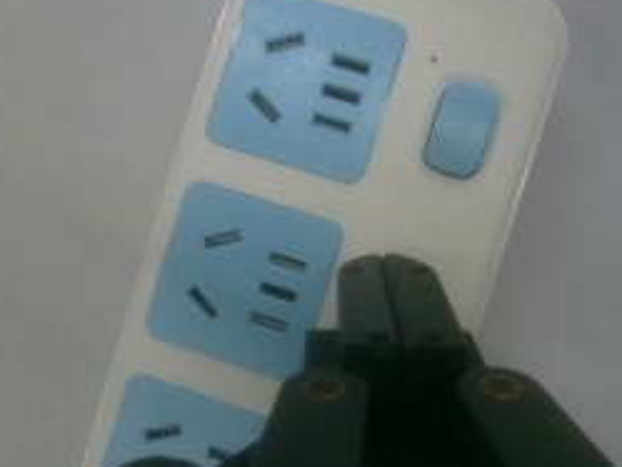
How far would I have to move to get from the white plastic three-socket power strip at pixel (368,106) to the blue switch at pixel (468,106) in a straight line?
1.9 cm
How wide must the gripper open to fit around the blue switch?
1.1 cm
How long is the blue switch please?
1.8 cm
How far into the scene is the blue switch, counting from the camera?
10.1 cm
